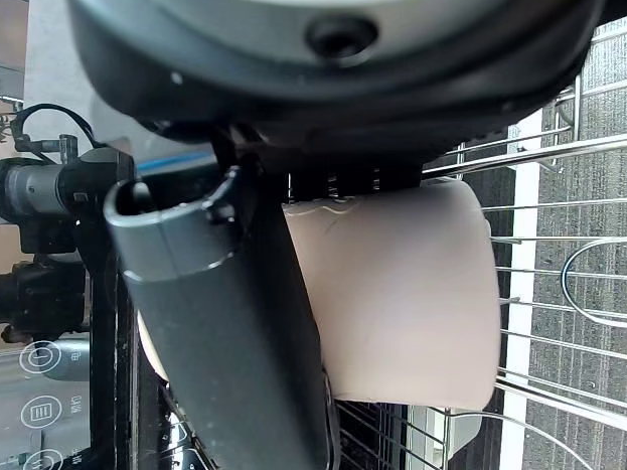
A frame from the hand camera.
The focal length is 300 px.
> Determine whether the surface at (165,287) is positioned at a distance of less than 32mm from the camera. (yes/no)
no
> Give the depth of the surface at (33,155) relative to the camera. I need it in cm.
12.2cm or so.
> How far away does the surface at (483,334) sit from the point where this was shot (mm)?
Depth: 80mm.
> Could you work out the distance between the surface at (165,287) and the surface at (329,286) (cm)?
Straight line: 4.6cm.
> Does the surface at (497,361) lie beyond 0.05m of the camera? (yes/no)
yes
